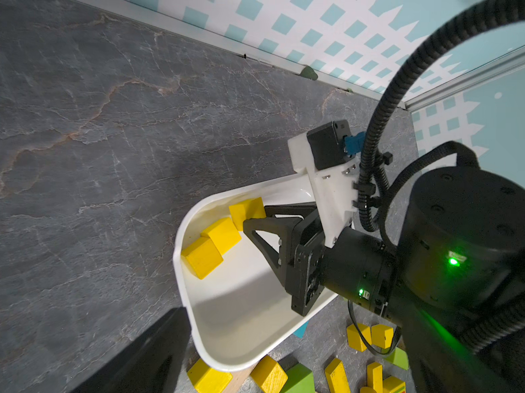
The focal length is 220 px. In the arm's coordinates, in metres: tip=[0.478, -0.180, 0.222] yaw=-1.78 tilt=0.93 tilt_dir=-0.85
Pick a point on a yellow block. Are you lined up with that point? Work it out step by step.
Yellow block: pixel (246, 210)
Going straight down, the gripper lands at: (182, 278)
Error right in the image ≈ 0.045 m
Error up in the image ≈ 0.068 m
Image right, in the arm's axes = (cos(yaw), sin(yaw)) = (cos(-1.78), sin(-1.78)) = (-0.208, -0.978)
Image up, in the arm's axes = (-sin(yaw), cos(yaw)) = (0.978, -0.208)
Move = error right × image right + error up × image up = 0.045 × (-0.208, -0.978) + 0.068 × (0.978, -0.208) = (0.057, -0.058) m
Target = tip + move = (0.478, -0.180) + (0.057, -0.058) = (0.535, -0.238) m
Length of the move = √(0.057² + (-0.058)²) = 0.081 m
Lined up (within 0.02 m)? 0.081 ≥ 0.02, so no
